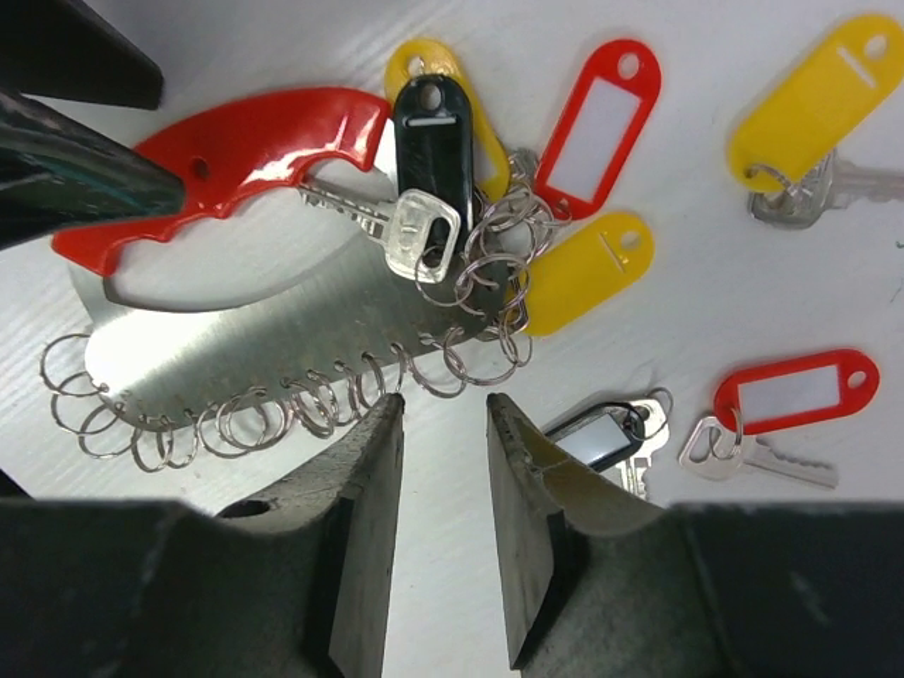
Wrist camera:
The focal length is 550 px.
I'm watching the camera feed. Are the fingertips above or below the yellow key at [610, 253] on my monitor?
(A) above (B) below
(B) below
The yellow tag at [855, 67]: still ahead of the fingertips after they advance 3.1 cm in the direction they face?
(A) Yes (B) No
(A) Yes
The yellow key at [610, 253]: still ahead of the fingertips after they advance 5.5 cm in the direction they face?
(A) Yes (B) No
(B) No
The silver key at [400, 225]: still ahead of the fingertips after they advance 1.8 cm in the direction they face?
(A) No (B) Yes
(B) Yes
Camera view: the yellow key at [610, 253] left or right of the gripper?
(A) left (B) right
(B) right
